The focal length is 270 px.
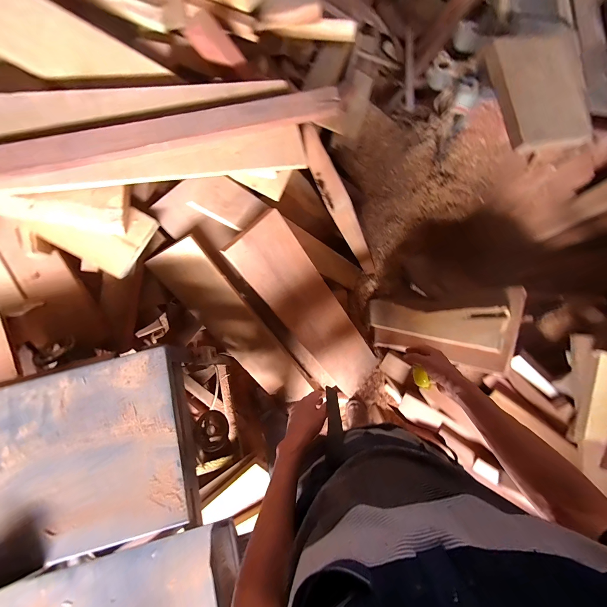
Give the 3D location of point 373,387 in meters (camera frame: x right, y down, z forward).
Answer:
(0.346, 0.415, 1.308)

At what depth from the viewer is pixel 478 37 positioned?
1059 mm

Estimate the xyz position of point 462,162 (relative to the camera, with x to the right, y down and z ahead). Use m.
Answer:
(0.750, -0.666, 1.256)

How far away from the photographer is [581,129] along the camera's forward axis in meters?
0.83

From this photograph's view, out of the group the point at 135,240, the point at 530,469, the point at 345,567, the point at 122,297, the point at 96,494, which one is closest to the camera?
the point at 345,567

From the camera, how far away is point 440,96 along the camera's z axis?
1.28 meters

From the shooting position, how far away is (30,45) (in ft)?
2.36

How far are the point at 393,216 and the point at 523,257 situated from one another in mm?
599

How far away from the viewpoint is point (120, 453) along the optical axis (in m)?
0.62

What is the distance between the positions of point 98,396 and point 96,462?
0.15 meters

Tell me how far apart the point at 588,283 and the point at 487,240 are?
0.39 m

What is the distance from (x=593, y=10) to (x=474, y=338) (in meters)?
1.32

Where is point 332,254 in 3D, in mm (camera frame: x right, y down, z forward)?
(131, -224, 1223)

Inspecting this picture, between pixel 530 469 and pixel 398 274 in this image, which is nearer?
pixel 530 469

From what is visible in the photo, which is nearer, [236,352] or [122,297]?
[122,297]

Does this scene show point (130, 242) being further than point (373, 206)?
No

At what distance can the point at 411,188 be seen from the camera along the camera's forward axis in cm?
144.7

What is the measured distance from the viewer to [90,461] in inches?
24.21

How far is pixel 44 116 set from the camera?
69.5 centimetres

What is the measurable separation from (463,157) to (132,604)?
185.5cm

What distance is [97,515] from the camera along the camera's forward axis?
58.9 centimetres

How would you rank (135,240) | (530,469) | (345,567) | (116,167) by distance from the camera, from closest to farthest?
(345,567) → (530,469) → (116,167) → (135,240)

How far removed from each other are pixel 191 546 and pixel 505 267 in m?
1.49
